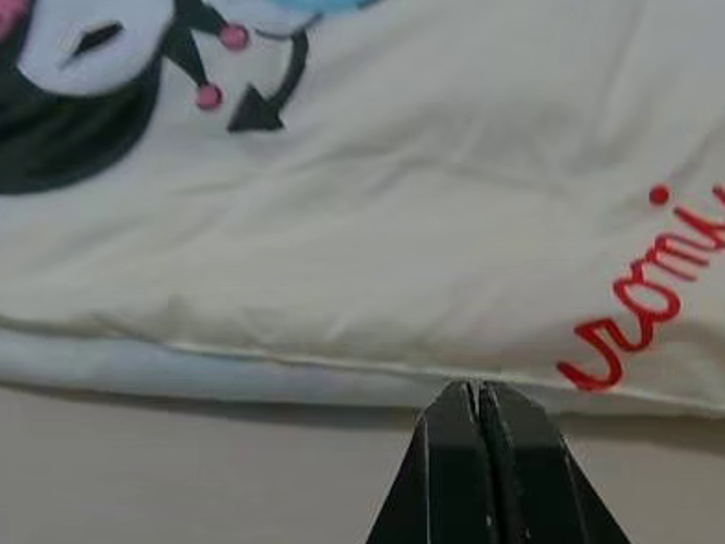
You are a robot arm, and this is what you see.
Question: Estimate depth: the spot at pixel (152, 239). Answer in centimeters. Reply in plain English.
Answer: The spot at pixel (152, 239) appears at a camera distance of 28.1 cm.

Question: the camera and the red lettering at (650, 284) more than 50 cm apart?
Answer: No.

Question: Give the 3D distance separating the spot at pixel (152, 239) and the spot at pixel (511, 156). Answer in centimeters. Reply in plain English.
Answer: From the spot at pixel (152, 239) to the spot at pixel (511, 156) it is 13.2 cm.

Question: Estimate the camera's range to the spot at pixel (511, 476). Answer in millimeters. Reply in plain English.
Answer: Measured from the camera, the spot at pixel (511, 476) is 77 mm away.

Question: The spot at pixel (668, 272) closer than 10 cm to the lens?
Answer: No.

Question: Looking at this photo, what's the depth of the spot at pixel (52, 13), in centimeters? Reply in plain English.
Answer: The depth of the spot at pixel (52, 13) is 32.8 cm.

